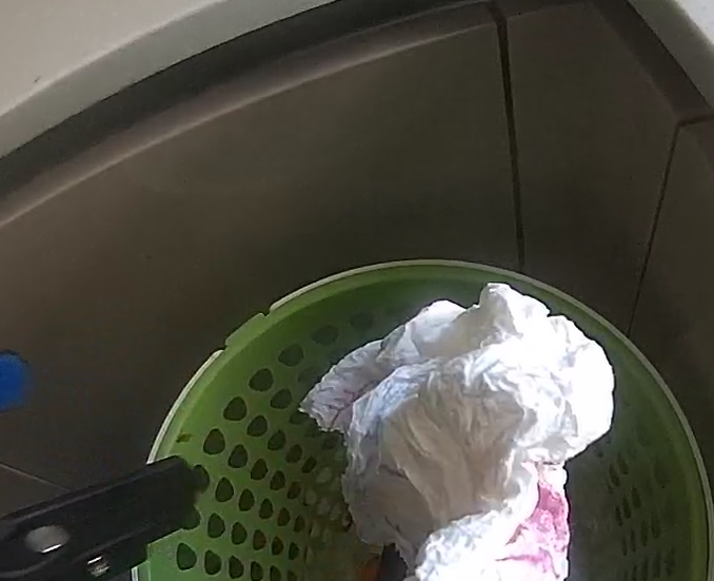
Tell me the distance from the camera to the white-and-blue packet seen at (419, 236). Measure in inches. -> no white-and-blue packet visible
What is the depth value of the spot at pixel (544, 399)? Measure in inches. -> about 3.3 inches
